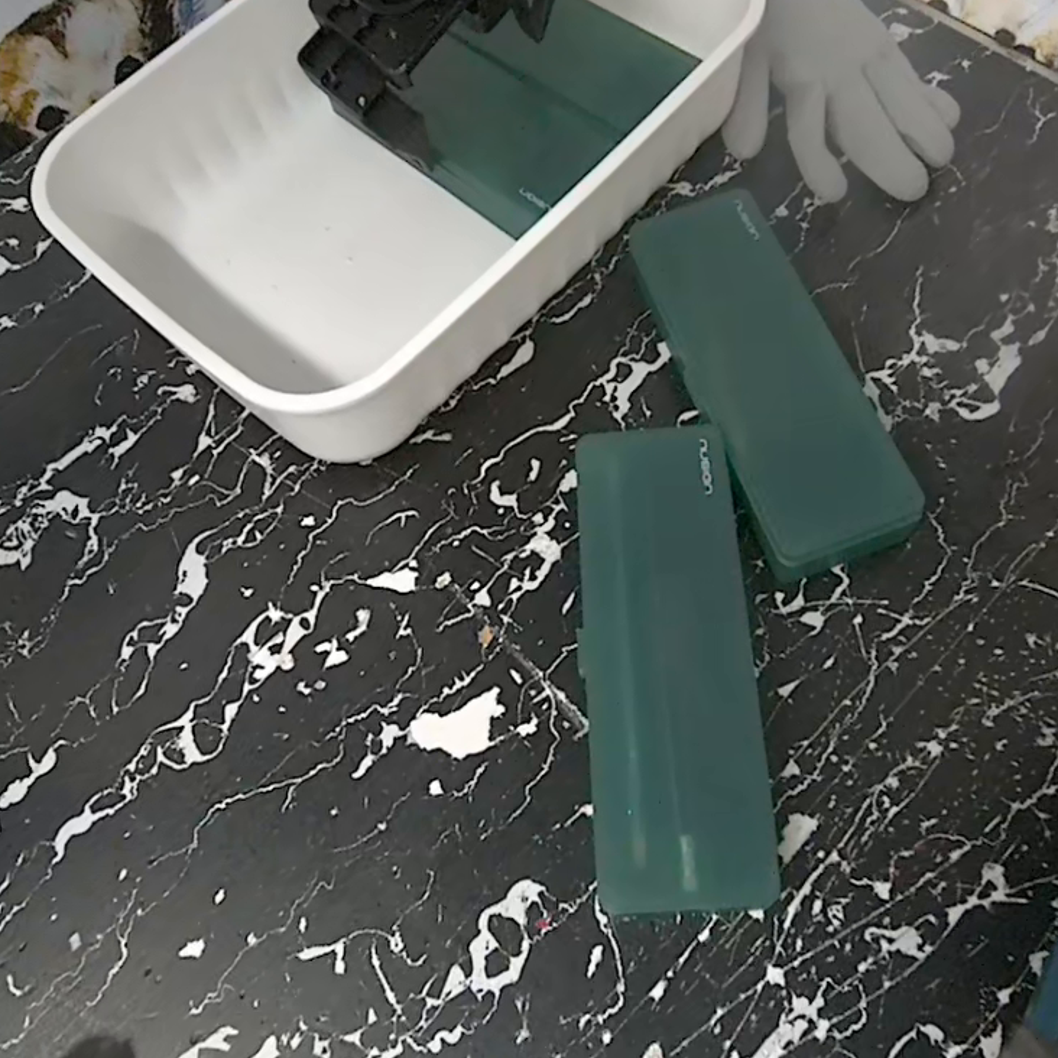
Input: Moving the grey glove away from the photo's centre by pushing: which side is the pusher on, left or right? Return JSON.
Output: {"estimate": "left"}
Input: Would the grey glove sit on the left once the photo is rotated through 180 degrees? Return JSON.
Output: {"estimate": "yes"}
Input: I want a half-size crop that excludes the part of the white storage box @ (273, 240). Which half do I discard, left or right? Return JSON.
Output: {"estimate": "left"}
